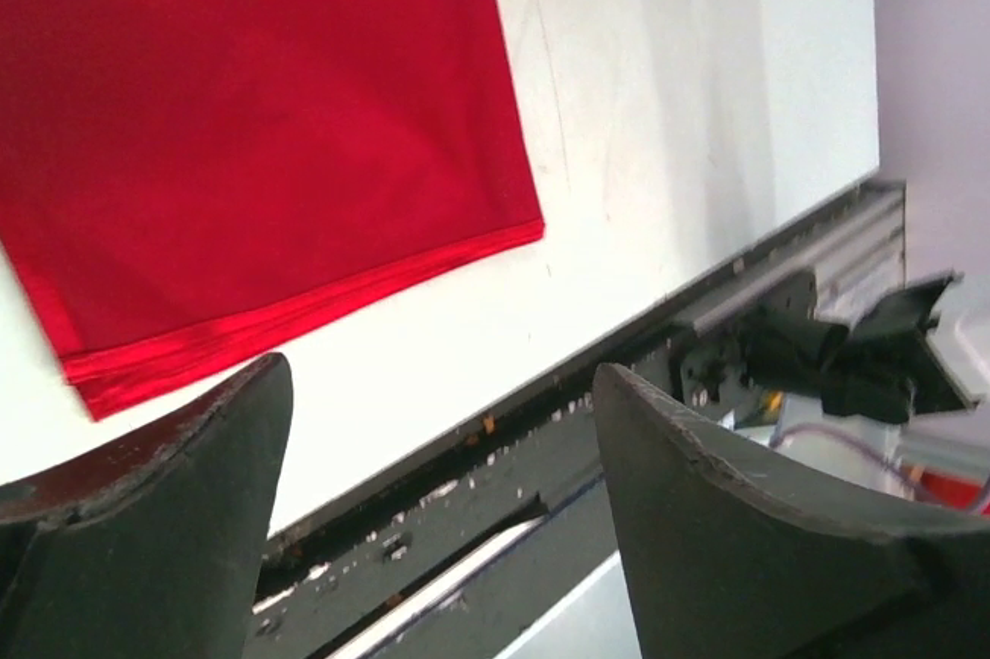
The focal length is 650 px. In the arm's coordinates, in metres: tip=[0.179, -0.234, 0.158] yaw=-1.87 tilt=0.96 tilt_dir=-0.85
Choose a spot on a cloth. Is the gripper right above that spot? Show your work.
Cloth: at (222, 100)
Going straight down, the gripper lands at: (222, 313)
Error right in the image ≈ 0.003 m
Error up in the image ≈ 0.087 m
Image right, in the arm's axes = (cos(yaw), sin(yaw)) = (cos(-1.87), sin(-1.87)) = (-0.295, -0.956)
Image up, in the arm's axes = (-sin(yaw), cos(yaw)) = (0.956, -0.295)
Move = error right × image right + error up × image up = 0.003 × (-0.295, -0.956) + 0.087 × (0.956, -0.295) = (0.082, -0.029) m
New position = tip + move = (0.179, -0.234) + (0.082, -0.029) = (0.261, -0.263) m
Length of the move = √(0.082² + (-0.029)²) = 0.087 m
Lined up (within 0.02 m)? 0.087 ≥ 0.02, so no
